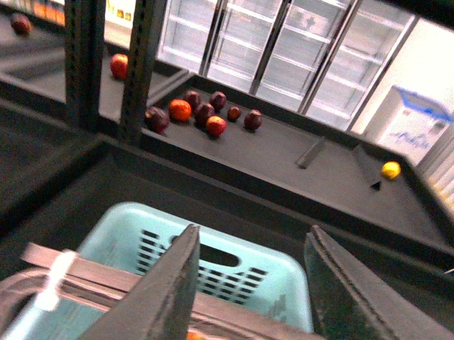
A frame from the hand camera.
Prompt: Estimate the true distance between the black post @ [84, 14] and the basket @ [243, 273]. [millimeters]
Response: 640

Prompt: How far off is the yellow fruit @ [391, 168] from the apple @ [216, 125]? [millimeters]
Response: 852

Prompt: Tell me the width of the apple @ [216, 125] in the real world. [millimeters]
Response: 78

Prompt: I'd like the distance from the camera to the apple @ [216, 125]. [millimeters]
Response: 1106

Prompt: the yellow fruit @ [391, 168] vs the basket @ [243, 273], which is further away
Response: yellow fruit

